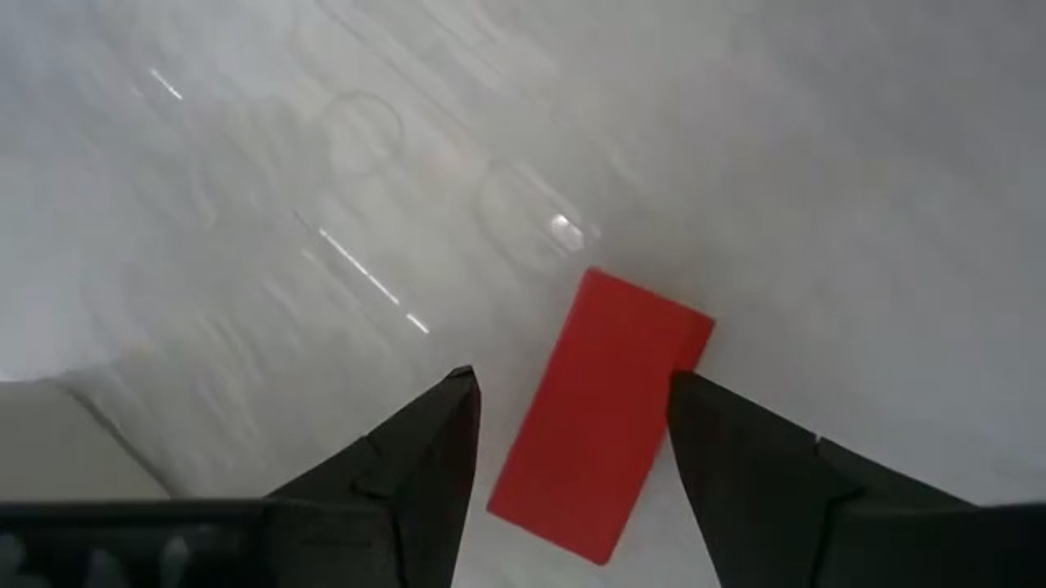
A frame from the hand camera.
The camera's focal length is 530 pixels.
longest dimension the lone red block located at <600, 405>
Reply in plain English. It's 5.9 centimeters long.
Would a 6 centimeters slot accommodate the lone red block located at <600, 405> widthwise? yes
